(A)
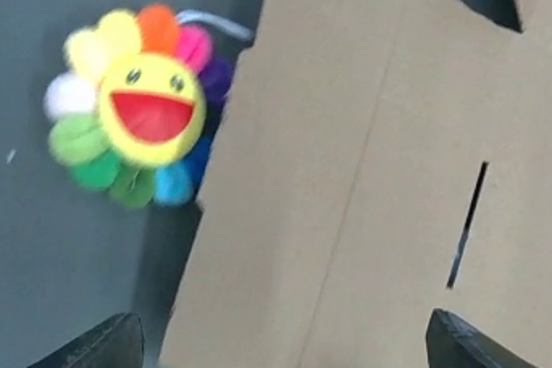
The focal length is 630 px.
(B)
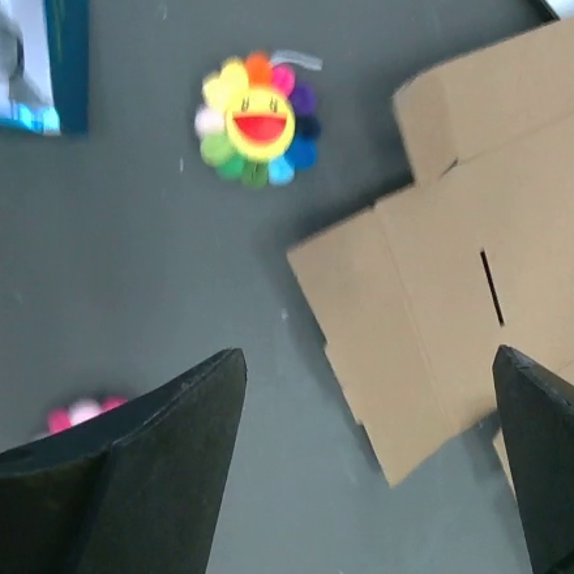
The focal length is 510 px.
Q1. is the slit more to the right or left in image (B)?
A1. right

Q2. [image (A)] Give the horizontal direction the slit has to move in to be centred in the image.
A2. left

